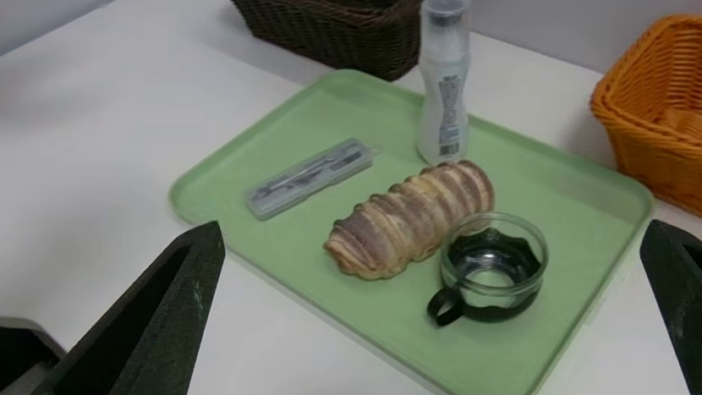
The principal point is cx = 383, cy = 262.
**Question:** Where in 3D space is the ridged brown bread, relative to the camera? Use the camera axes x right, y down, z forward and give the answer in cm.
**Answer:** 0.7, -2.3, 42.2

